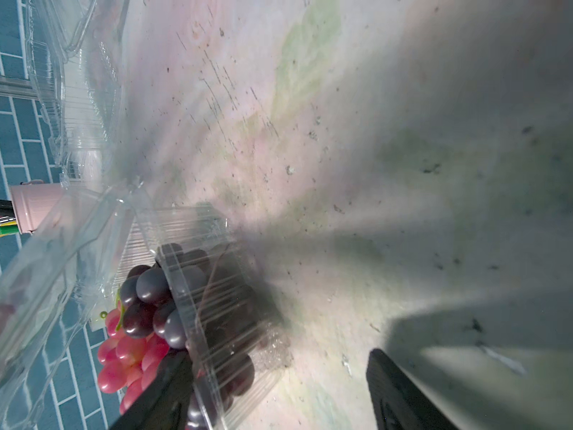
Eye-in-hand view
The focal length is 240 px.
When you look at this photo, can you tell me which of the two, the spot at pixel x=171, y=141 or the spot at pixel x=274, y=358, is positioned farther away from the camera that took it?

the spot at pixel x=171, y=141

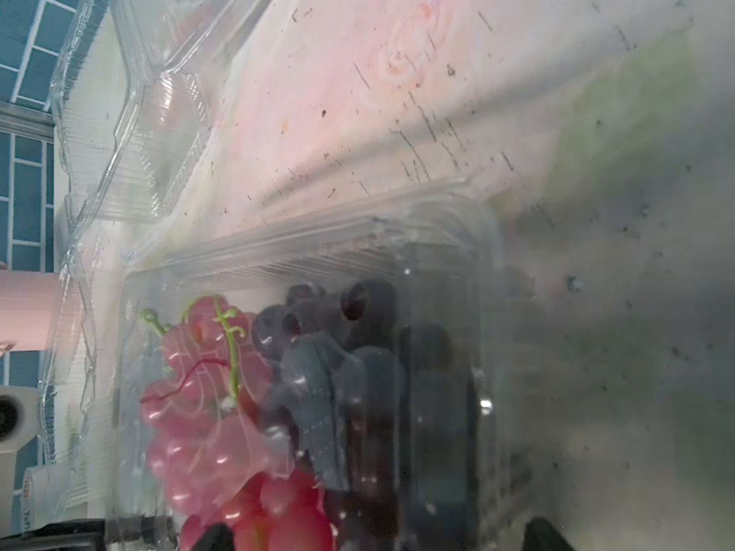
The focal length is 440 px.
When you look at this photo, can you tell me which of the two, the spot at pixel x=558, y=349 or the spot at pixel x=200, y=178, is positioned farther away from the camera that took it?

the spot at pixel x=200, y=178

